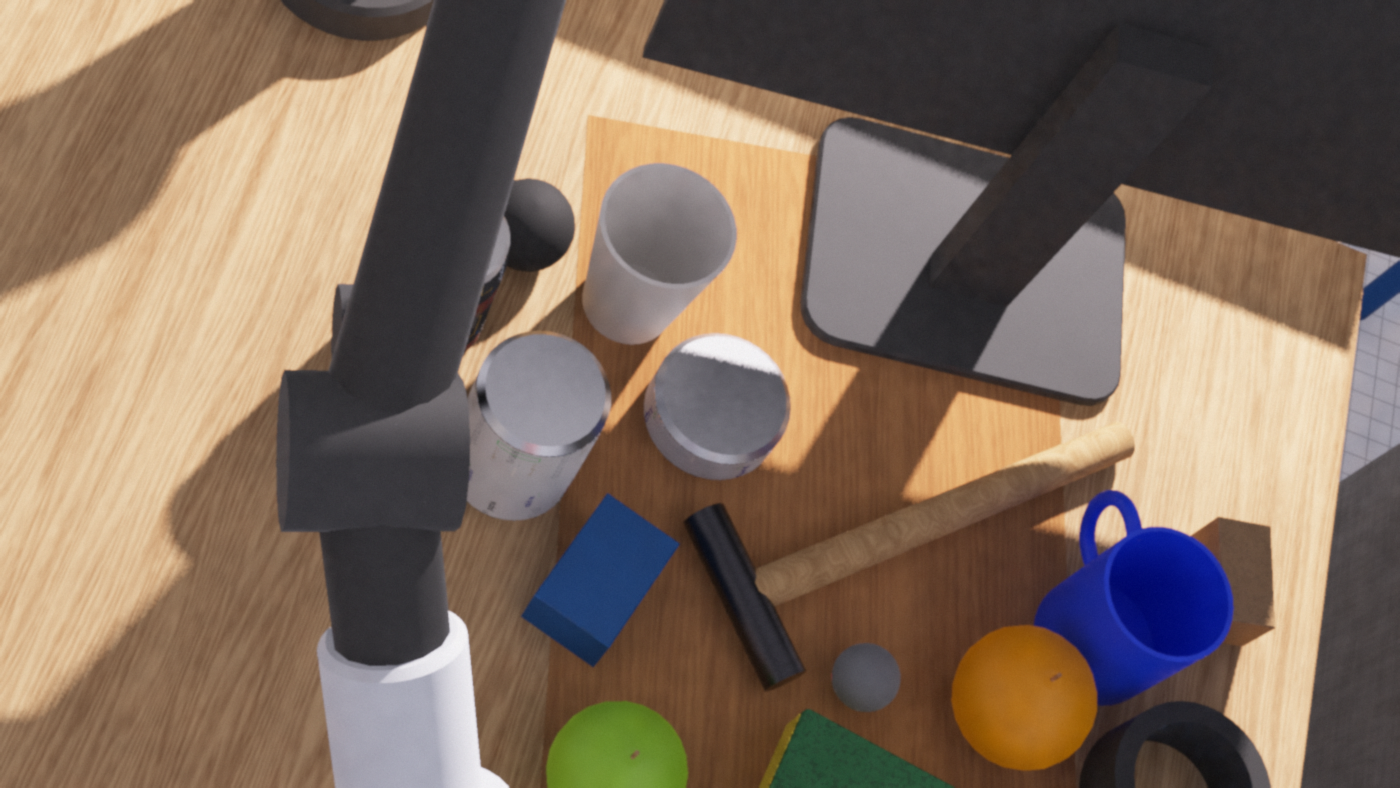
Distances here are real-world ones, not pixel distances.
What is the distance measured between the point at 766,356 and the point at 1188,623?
299 millimetres

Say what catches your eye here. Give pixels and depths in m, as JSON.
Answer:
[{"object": "ball", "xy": [538, 225], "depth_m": 1.172}, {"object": "can", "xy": [717, 406], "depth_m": 1.177}]

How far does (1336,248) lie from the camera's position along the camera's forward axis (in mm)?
1400

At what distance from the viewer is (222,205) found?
1.18 meters

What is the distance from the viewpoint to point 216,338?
45.16 inches

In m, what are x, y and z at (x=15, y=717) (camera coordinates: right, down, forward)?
(-0.357, 0.169, 1.034)

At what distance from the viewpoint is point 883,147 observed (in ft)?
4.32

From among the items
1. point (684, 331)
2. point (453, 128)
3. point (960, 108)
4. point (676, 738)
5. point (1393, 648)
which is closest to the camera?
point (453, 128)

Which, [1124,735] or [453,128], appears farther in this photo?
[1124,735]

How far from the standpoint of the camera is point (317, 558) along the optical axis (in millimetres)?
1111

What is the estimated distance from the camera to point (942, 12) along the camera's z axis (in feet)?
3.50

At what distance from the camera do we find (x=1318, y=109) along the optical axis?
3.625ft

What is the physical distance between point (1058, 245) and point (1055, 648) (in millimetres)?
252

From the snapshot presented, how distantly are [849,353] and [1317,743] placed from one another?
1.961ft

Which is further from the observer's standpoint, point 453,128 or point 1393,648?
point 1393,648

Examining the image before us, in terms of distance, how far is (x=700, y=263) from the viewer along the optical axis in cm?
118.9

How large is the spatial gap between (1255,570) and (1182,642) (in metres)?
0.08

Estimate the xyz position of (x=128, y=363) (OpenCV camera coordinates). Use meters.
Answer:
(-0.325, -0.017, 1.127)
